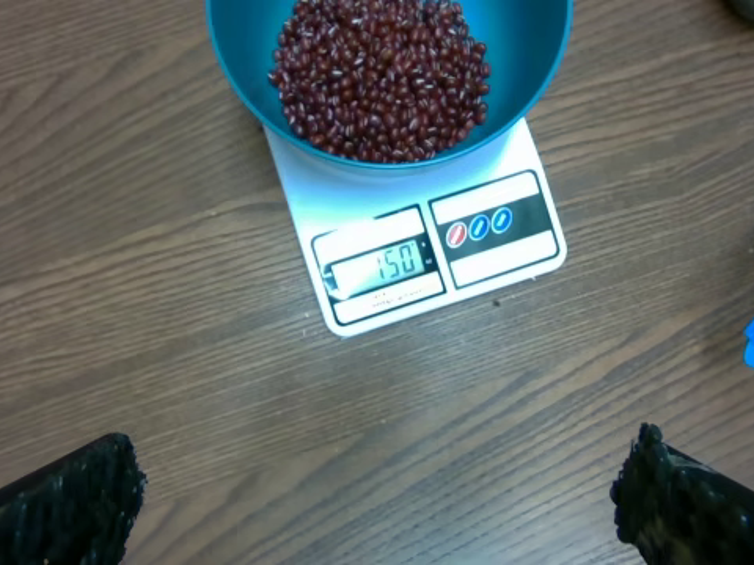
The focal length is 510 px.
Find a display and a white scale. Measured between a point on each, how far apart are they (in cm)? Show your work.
Display: pixel (385, 266), depth ≈ 30.3 cm
White scale: pixel (424, 236), depth ≈ 30.3 cm
Difference in the image plane ≈ 2.9 cm
Depth difference = 30.3 - 30.3 = 0.0 cm
Distance = √(difference in the image plane² + depth difference²) = √(2.9² + 0.0²) = 2.9 cm
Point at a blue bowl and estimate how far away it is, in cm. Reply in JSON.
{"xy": [522, 25], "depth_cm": 27.1}
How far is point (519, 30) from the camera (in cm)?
27.4
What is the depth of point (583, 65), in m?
0.336
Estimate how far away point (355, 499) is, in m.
0.306
